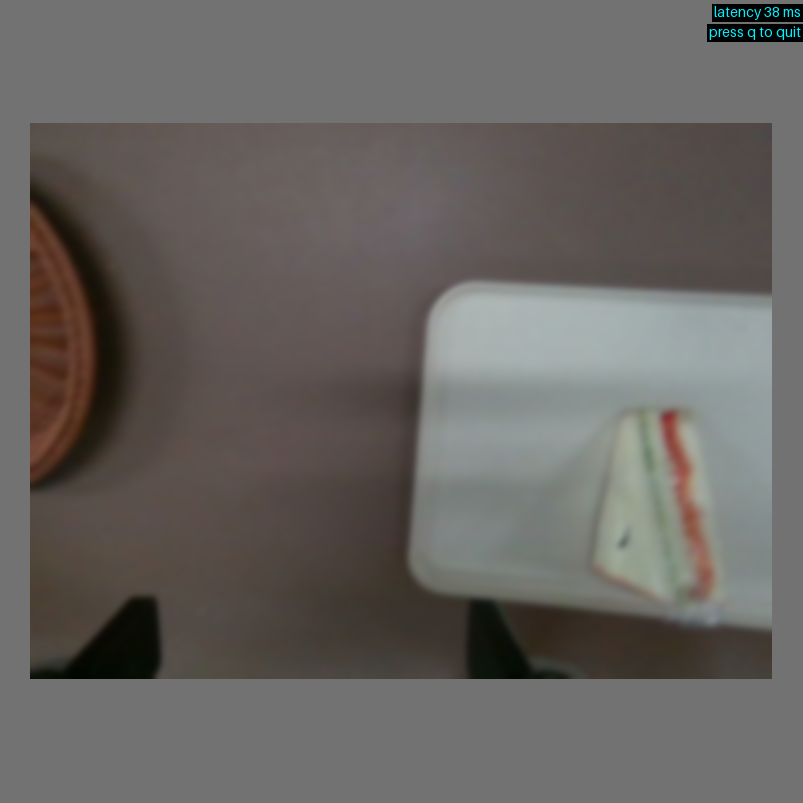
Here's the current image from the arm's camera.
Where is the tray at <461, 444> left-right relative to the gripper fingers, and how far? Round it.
10 cm to the right
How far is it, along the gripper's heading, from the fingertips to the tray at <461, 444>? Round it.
About 27 cm
